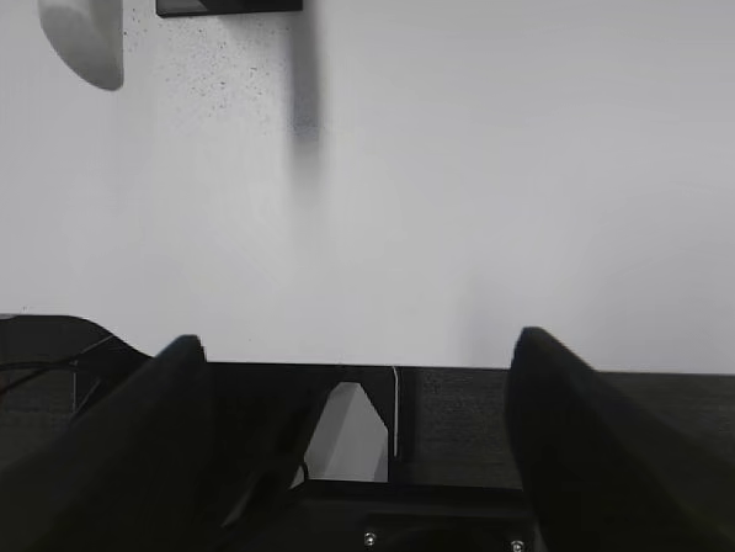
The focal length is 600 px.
Prompt: Not the pixel distance, the real one: how far is the knife handle at pixel <81, 28> from the spot at <9, 280> in centimetres? A rough figure will do.
Response: Around 22 cm.

Prompt: What's the z-distance of the knife handle at pixel <81, 28> from the camera in centimetres? A rough figure will do.
Response: 17 cm or so.

Prompt: Estimate depth: the spot at <214, 206>. I need it in centimetres. A rough figure will do.
Response: The spot at <214, 206> sits about 32 cm away.

Prompt: Depth estimate for the spot at <155, 229>, please. I need it in centimetres. A rough figure will do.
Response: Close to 33 cm.

